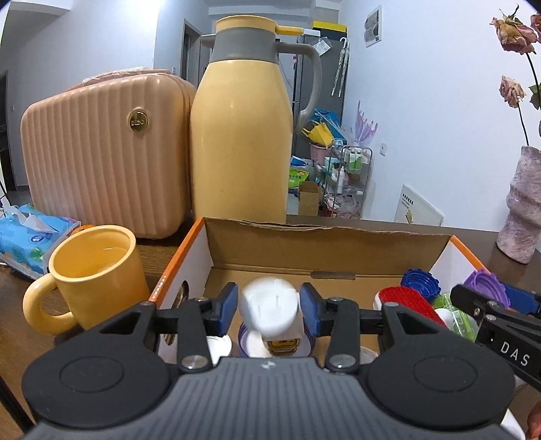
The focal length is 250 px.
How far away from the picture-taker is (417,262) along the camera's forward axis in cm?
29.6

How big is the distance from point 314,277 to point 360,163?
1.674m

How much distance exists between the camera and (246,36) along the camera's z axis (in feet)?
0.784

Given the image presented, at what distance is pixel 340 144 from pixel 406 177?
35.13 inches

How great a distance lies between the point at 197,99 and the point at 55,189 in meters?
0.264

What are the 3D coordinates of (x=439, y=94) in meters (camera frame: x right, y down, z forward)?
(0.821, -0.636, 0.895)

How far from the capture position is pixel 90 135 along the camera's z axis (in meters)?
0.256

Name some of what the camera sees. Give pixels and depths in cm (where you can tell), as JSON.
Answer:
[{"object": "red cap", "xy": [407, 300]}, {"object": "white cap", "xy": [271, 308]}, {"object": "blue cap", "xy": [419, 281], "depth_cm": 26.9}, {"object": "yellow mug", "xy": [91, 271]}, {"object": "cardboard box", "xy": [325, 247], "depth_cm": 29.0}, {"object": "yellow thermos", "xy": [240, 135], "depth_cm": 27.7}]

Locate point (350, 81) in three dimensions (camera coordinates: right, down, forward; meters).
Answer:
(0.846, -1.511, 2.245)

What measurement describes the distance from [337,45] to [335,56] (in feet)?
0.491

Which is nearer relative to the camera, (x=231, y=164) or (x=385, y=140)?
(x=231, y=164)

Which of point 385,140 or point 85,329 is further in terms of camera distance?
point 385,140

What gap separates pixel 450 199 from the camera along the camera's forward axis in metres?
0.892

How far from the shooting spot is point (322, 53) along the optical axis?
7.396 ft

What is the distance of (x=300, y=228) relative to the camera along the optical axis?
0.920ft

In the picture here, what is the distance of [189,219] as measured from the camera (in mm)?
378

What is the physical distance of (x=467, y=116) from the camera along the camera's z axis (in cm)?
72.8

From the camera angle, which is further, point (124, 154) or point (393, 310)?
point (124, 154)
